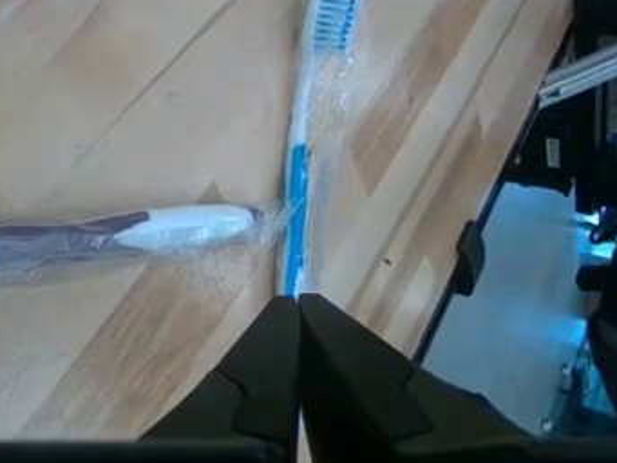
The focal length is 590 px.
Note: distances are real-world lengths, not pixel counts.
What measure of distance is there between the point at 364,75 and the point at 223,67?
0.10 meters

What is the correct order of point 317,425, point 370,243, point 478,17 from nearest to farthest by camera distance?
point 317,425
point 370,243
point 478,17

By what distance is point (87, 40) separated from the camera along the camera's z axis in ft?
0.48

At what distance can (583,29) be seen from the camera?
1.859 feet

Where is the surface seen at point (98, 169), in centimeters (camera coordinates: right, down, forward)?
(-5.8, -1.7, 15.7)

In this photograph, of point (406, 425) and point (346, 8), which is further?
point (346, 8)

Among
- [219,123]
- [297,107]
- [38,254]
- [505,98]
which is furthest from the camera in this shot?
[505,98]

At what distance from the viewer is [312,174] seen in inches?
9.37

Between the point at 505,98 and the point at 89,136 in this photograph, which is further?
the point at 505,98

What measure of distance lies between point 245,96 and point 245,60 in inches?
0.48

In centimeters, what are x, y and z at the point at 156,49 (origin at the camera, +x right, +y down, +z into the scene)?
(-4.4, -5.3, 16.5)

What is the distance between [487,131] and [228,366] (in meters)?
0.39

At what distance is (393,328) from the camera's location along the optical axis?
35.8 cm

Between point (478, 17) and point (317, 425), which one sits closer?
point (317, 425)

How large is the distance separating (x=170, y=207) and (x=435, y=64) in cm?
20.4

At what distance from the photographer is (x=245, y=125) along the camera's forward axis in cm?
20.5

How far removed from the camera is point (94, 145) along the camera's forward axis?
0.15 m

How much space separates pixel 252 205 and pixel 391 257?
0.14m

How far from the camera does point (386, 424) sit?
0.207 feet

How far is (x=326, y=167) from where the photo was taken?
0.821ft

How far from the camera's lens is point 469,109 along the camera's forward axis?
0.39m

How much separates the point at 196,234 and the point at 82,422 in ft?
0.22

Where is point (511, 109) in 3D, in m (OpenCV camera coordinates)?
(0.154, -0.094, 0.462)
